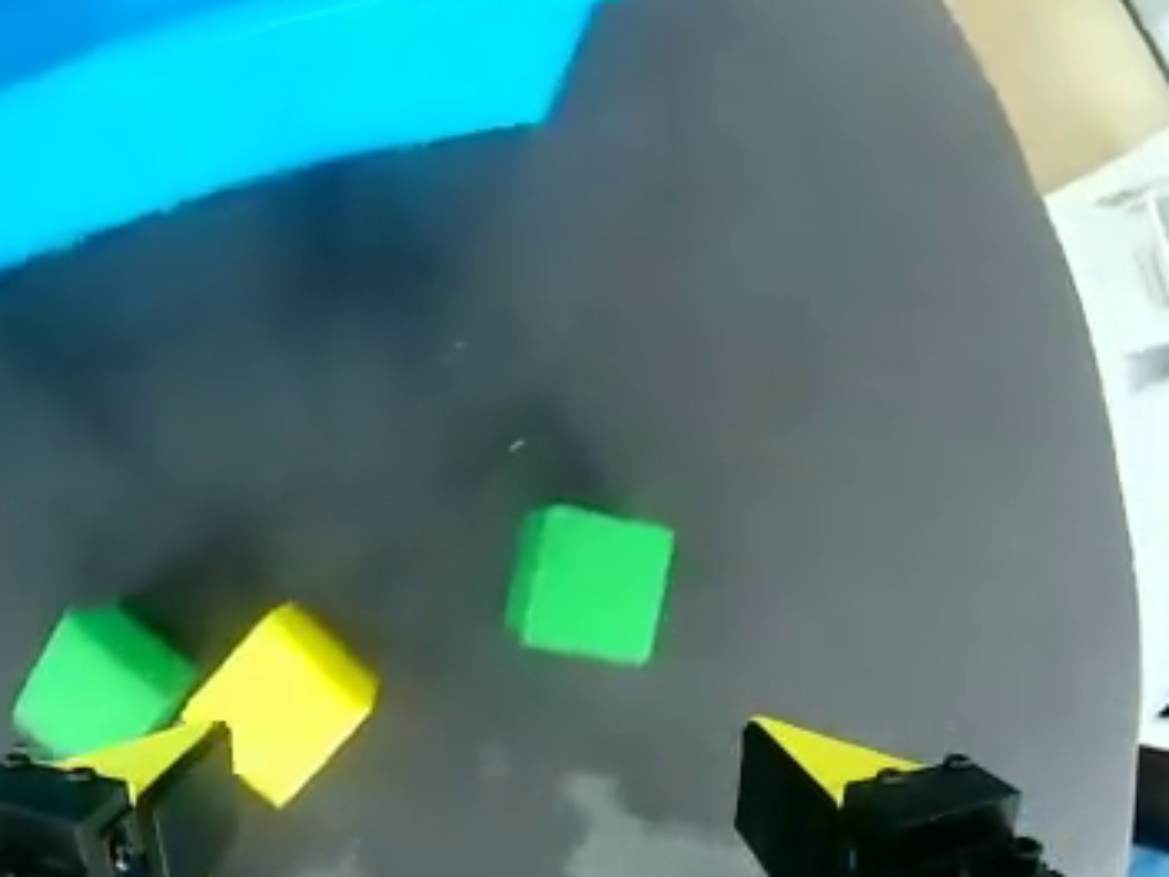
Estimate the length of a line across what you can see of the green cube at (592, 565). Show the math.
Physical span: about 3.1 cm
Edges: (574, 655), (604, 512)
Span in the image = sqrt((604 - 574)^2 + (655 - 512)^2) = 146 px
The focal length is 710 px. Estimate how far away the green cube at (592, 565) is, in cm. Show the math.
Distance = focal length * physical span / span in the image = 710 * 3.1 / 146 = 15.1 cm
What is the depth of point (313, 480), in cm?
16.6
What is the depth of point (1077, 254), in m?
0.98
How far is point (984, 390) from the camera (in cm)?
19.5
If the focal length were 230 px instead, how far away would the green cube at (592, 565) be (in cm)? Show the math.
Distance = focal length * physical span / span in the image = 230 * 3.1 / 146 = 4.9 cm
